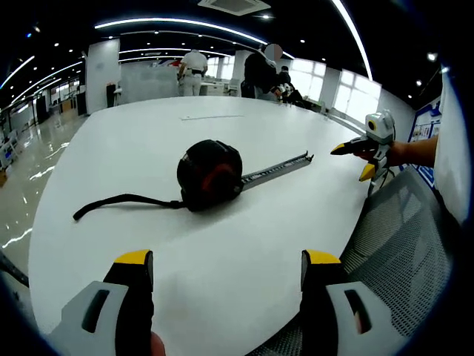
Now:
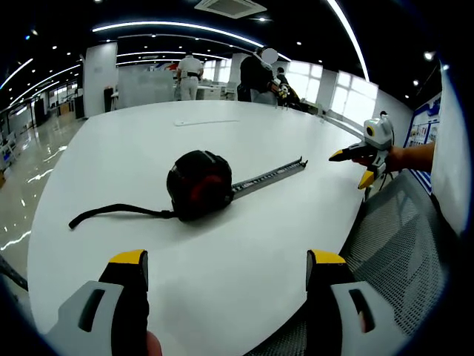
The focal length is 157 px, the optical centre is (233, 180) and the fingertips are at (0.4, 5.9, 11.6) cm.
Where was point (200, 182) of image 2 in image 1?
[212, 170]
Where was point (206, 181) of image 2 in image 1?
[217, 170]
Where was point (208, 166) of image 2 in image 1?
[220, 155]
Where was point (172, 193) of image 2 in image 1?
[182, 183]
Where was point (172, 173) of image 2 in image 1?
[183, 162]
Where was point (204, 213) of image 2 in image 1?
[213, 204]
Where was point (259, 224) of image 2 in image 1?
[268, 215]
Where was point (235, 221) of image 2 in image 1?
[244, 212]
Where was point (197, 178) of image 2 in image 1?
[209, 167]
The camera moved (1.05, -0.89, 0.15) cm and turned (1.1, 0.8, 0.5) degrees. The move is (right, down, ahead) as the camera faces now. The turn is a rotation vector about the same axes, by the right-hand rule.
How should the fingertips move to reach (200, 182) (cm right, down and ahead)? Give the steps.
In image 1: (212, 170)
Lens distortion: small
With the camera's turn undone = (212, 170) rotated by (-1.1, -0.8, -0.5) degrees = (210, 173)
Shift in x = 210 - 200 = 10 px
Pixels from centre = 210 - 233 = -23 px
Depth = (focal length × move right - pixels from centre × move ahead) / shift = (157 × 1.05 - (-23) × 0.15) / 10 = (164.85 - (-3.45)) / 10 = 168.3 / 10 = 16.8 cm
Right of the camera ≈ -3.7 cm
Down from the camera ≈ 0.2 cm
From the fingertips = (right, down, depth) - fingertips = (-3.7, 0.2, 16.8) - (0.4, 5.9, 11.6) = (-4.1, -5.7, 5.2) cm
Between the fingers? no
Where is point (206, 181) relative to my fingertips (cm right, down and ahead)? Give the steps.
In image 1: (217, 170)
Lens distortion: small
With the camera's turn undone = (217, 170) rotated by (-1.1, -0.8, -0.5) degrees = (215, 173)
Shift in x = 215 - 206 = 9 px, too small to triangulate
Depth ≈ 17.6 cm
Right of the camera ≈ -3.2 cm
Down from the camera ≈ 0.2 cm
From the fingertips = (right, down, depth) - fingertips = (-3.2, 0.2, 17.6) - (0.4, 5.9, 11.6) = (-3.6, -5.7, 6.0) cm
Between the fingers? no
